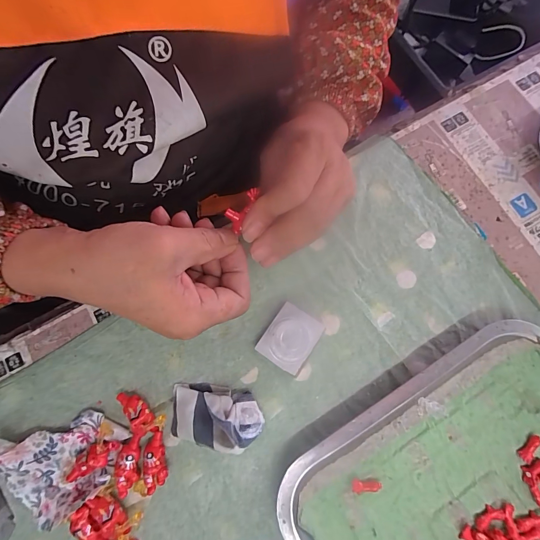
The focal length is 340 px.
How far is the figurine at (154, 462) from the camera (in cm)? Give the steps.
Edges: (153, 431), (153, 494)
Physical size ≈ 5.0 cm
Apparent size = 494 − 431 = 63 px
Distance from the camera = focal length × physical size / apparent size = 340 × 5.0 / 63 = 27.0 cm
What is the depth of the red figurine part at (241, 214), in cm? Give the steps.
Edges: (256, 188), (234, 233)
Physical size ≈ 3.7 cm
Apparent size = √((256 − 234)² + (233 − 188)²) = 50 px
Distance from the camera = focal length × physical size / apparent size = 340 × 3.7 / 50 = 25.2 cm
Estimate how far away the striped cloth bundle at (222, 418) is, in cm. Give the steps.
Edges: (171, 419), (264, 419)
Physical size ≈ 7.4 cm
Apparent size = 264 − 171 = 93 px
Distance from the camera = focal length × physical size / apparent size = 340 × 7.4 / 93 = 27.1 cm
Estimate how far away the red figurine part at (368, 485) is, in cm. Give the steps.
Edges: (351, 486), (382, 486)
Physical size ≈ 2.4 cm
Apparent size = 382 − 351 = 31 px
Distance from the camera = focal length × physical size / apparent size = 340 × 2.4 / 31 = 26.3 cm
